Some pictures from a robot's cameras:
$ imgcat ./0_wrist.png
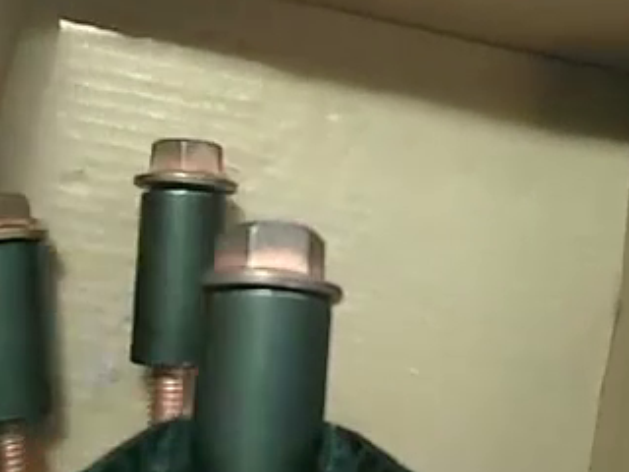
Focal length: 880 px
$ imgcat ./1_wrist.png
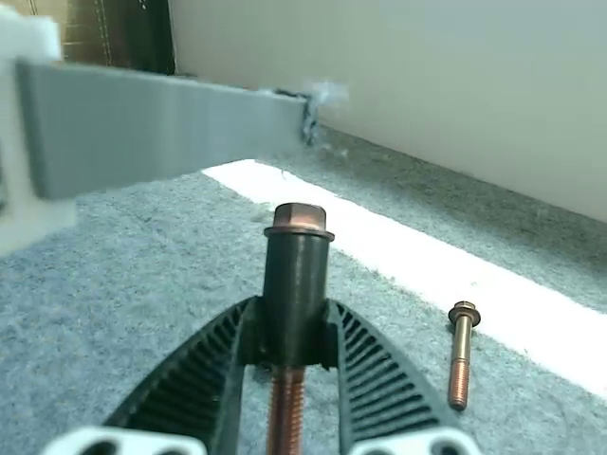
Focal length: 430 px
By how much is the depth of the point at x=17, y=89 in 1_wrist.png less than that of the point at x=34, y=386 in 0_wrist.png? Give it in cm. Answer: 9.6 cm
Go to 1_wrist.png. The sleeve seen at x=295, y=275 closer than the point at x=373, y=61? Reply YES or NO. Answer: YES
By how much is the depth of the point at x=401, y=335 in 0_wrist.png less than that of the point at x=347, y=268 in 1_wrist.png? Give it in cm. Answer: 14.1 cm
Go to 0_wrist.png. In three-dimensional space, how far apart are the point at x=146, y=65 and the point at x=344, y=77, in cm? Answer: ~4.3 cm
